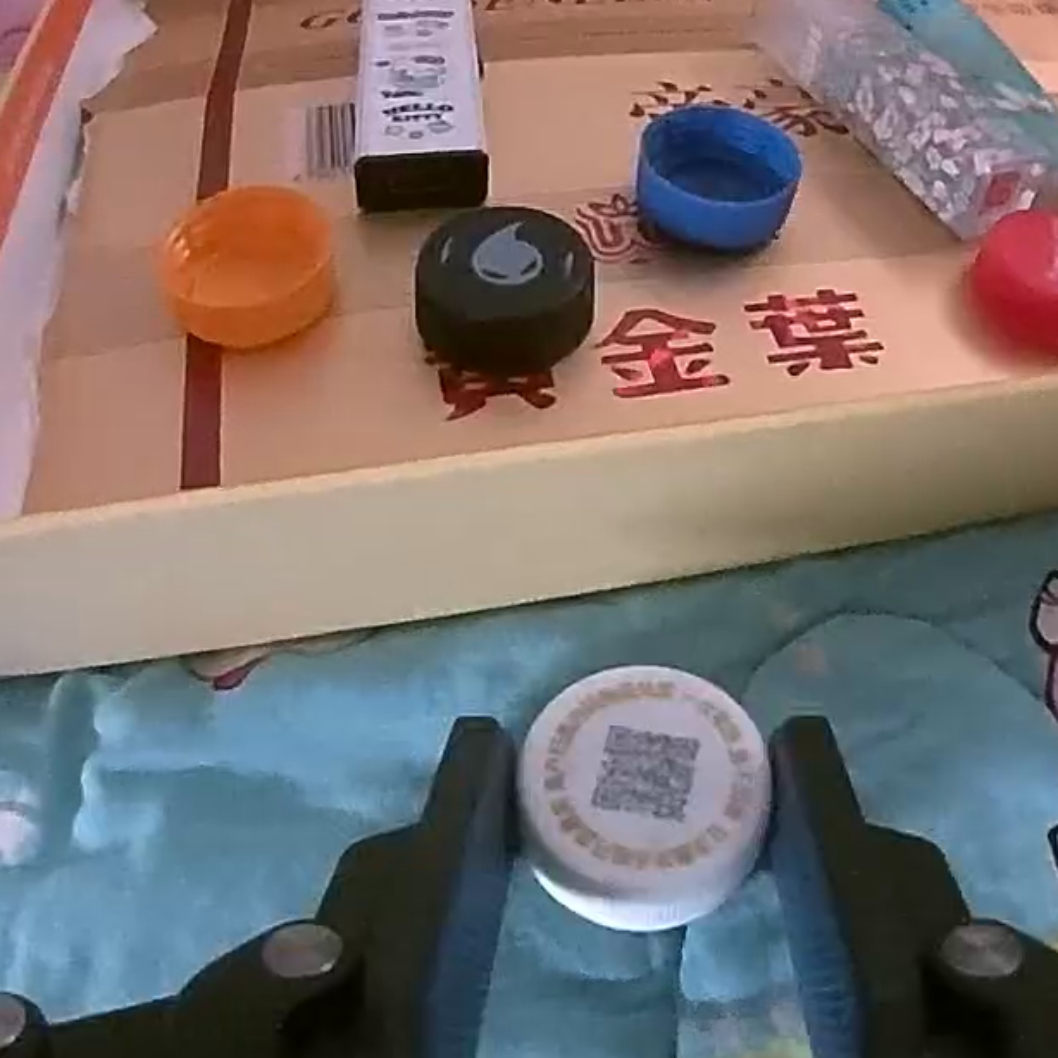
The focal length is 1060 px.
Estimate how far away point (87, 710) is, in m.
0.12
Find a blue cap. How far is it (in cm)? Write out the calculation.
Location: (721, 176)
Edge pixels: (637, 162), (794, 193)
Apparent size = √((794 − 637)² + (193 − 162)²) = 160 px
Actual size ≈ 3.0 cm
Distance from the camera = focal length × actual size / apparent size = 1060 × 3.0 / 160 = 19.9 cm
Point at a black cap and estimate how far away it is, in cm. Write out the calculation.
Location: (509, 293)
Edge pixels: (416, 290), (595, 290)
Apparent size = 595 − 416 = 179 px
Actual size ≈ 2.8 cm
Distance from the camera = focal length × actual size / apparent size = 1060 × 2.8 / 179 = 16.6 cm
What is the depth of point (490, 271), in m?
0.16
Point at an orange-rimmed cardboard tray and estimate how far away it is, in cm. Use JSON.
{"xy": [118, 526], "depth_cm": 10.6}
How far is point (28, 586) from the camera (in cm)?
10.9
